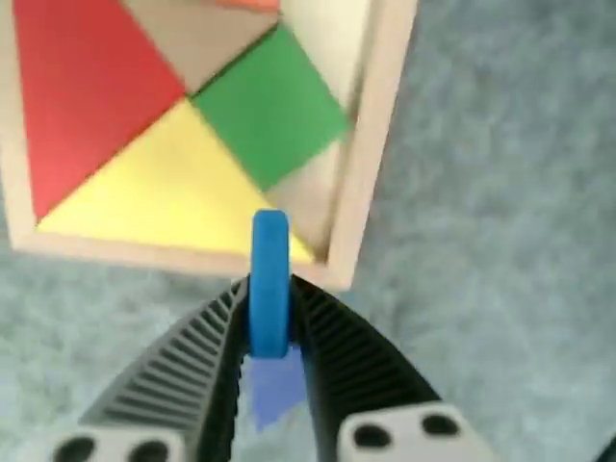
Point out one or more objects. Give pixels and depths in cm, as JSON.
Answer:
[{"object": "red triangle", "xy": [82, 87], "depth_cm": 13.6}, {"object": "tray", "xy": [374, 134], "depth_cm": 14.1}, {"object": "green square", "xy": [269, 110], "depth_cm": 13.8}, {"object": "yellow triangle", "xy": [159, 192], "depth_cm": 14.9}]

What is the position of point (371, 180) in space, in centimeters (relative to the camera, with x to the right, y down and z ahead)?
(2.2, -1.7, 14.7)

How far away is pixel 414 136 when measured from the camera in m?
0.15

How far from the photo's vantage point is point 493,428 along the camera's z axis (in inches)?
7.83

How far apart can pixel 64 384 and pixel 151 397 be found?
0.13 m

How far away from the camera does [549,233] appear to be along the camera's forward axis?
16.3cm

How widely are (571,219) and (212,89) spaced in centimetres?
13.6

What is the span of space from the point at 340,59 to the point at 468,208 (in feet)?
0.23

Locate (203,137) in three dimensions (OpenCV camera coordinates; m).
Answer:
(-0.033, -0.031, 0.142)

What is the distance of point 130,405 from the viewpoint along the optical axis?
0.267 feet

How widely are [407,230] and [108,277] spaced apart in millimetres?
117

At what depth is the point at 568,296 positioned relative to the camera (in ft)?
0.57

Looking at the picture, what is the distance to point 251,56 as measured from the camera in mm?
132

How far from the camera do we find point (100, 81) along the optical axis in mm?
136

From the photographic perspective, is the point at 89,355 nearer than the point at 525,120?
No

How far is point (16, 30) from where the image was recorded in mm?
130

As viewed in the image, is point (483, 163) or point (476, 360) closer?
point (483, 163)
